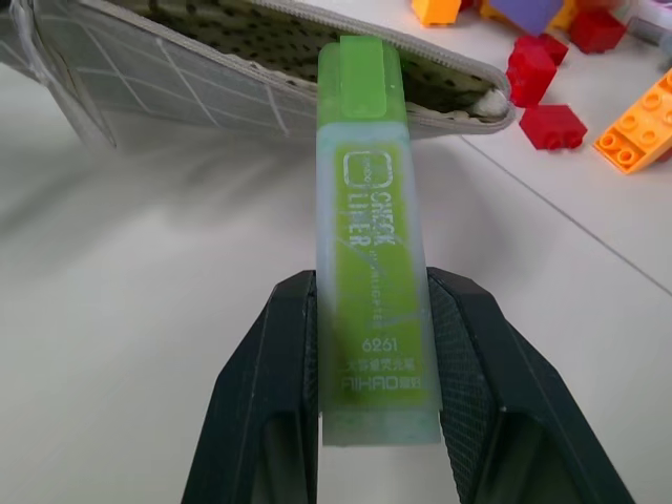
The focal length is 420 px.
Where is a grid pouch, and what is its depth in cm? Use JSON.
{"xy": [211, 63], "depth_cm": 13.1}
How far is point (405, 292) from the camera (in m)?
0.084
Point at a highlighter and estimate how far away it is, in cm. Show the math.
Position in the image: (372, 211)
Opposite edges: (317, 242), (422, 238)
Apparent size = √((422 − 317)² + (242 − 238)²) = 105 px
Physical size ≈ 2.3 cm
Depth = focal length × physical size / apparent size = 420 × 2.3 / 105 = 9.2 cm
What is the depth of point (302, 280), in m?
0.087
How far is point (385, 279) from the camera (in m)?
0.086
